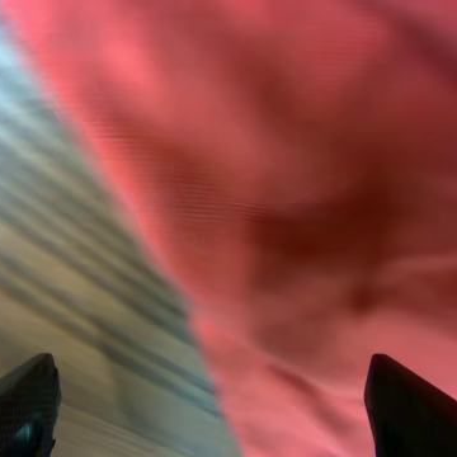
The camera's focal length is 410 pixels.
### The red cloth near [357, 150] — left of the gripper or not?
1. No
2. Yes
1.

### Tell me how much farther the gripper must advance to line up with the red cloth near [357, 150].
1.2 cm

